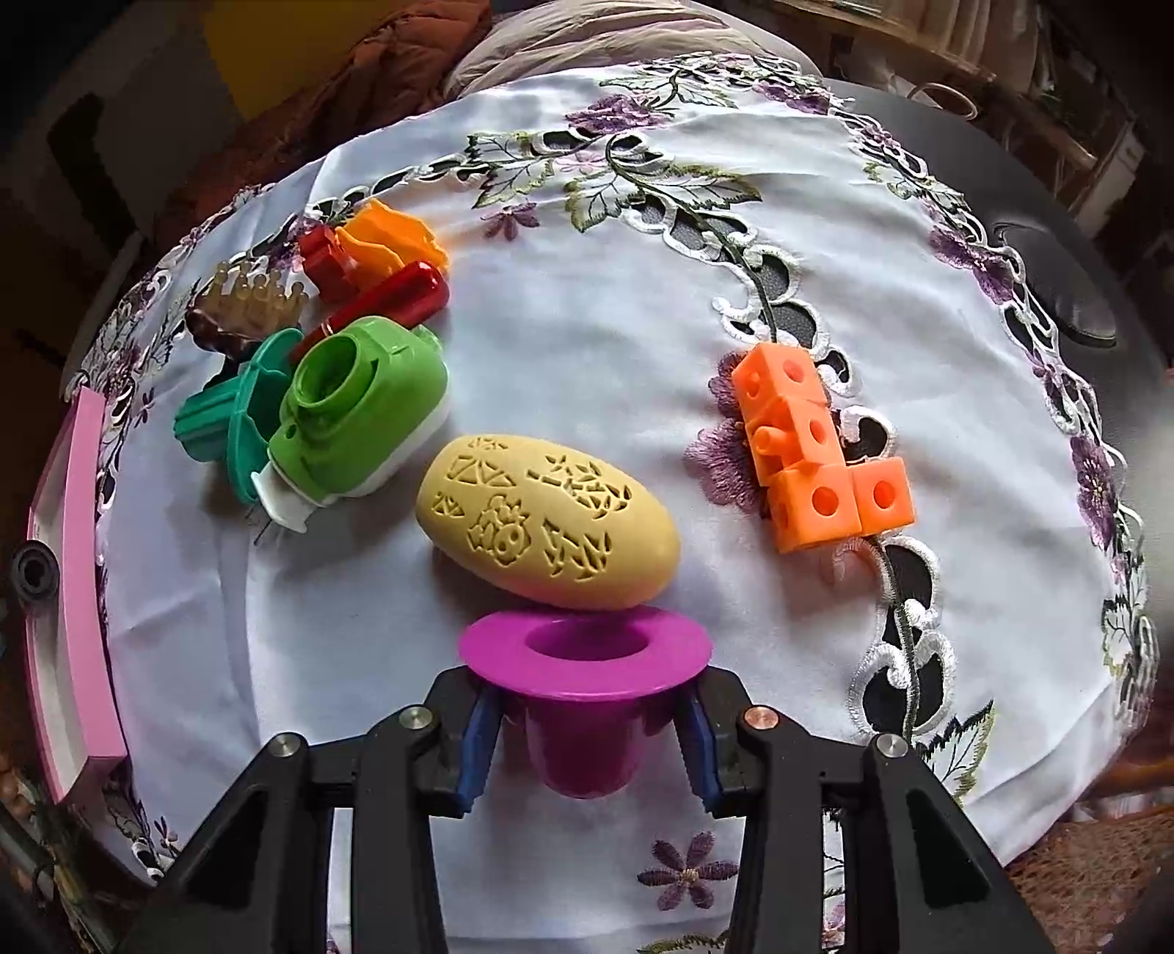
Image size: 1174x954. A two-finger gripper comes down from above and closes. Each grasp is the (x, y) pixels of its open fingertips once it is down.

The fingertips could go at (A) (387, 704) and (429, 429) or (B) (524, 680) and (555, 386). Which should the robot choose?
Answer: B

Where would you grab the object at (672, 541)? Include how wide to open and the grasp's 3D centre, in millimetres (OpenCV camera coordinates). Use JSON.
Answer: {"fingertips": [[502, 633], [593, 429]], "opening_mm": 64, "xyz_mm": [-10, 4, 126]}

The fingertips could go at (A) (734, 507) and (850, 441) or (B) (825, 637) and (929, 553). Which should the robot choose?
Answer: A

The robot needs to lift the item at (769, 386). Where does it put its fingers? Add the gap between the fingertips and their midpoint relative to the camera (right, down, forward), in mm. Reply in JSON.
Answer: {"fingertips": [[712, 465], [893, 443]], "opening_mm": 65, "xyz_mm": [69, -18, 123]}

